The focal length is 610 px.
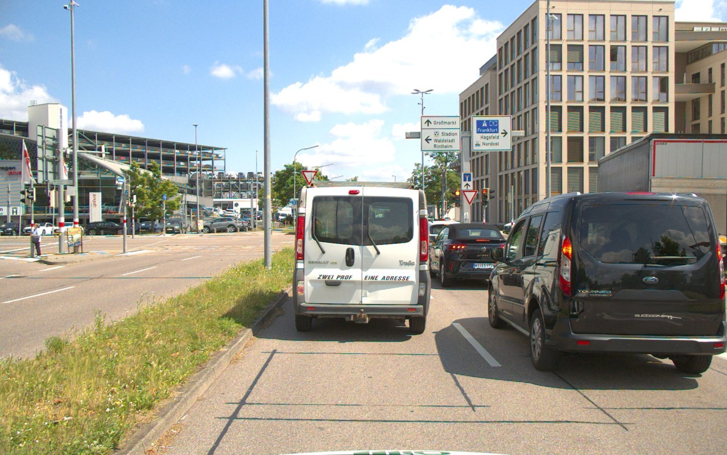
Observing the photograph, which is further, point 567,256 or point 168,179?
point 168,179

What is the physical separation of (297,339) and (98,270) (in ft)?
47.7

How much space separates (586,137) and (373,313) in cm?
7221

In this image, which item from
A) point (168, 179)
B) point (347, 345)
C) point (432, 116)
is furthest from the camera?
point (168, 179)

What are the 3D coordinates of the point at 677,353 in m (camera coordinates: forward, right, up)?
(6.57, 3.32, -1.33)

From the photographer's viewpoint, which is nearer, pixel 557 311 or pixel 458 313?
pixel 557 311

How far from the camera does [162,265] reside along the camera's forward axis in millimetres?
21660

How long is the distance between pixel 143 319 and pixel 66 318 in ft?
7.08

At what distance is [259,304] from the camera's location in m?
9.89

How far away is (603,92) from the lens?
74.5 metres

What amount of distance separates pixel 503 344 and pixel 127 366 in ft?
14.8

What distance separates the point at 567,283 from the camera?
19.7ft

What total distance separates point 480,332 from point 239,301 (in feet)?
12.0

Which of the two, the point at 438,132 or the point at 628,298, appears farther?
the point at 438,132

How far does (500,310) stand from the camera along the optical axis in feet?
29.2

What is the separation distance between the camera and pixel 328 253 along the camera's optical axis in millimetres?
8035

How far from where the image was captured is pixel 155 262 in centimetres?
2347

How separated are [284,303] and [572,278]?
652cm

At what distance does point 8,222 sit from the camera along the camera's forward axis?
69.4m

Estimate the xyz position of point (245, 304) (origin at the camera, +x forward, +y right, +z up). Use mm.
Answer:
(9447, -1920, -1187)

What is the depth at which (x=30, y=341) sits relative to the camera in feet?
26.0

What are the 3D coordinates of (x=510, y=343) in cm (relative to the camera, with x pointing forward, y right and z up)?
(794, 184, -148)

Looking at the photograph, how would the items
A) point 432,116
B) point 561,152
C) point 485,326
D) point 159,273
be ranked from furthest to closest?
point 561,152
point 432,116
point 159,273
point 485,326
